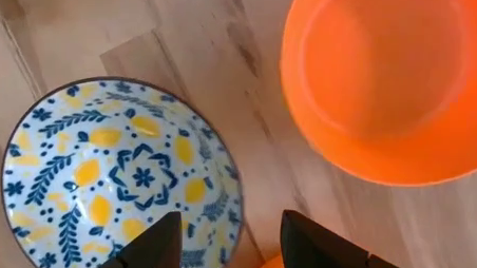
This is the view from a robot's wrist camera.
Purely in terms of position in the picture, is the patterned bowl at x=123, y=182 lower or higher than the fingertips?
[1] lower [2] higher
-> [2]
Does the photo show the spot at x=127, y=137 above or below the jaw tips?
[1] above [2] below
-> [1]
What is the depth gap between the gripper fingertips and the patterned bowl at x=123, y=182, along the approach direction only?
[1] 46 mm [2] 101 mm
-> [2]
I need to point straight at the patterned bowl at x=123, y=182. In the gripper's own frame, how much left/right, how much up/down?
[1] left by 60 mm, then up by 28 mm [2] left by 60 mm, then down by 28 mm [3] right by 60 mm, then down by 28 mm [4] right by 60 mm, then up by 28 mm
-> [2]
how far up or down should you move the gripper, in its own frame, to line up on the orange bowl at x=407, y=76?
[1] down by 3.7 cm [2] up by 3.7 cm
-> [2]
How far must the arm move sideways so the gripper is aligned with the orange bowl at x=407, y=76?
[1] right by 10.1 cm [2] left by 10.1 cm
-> [1]
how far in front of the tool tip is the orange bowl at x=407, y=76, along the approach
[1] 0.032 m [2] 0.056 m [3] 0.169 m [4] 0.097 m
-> [4]
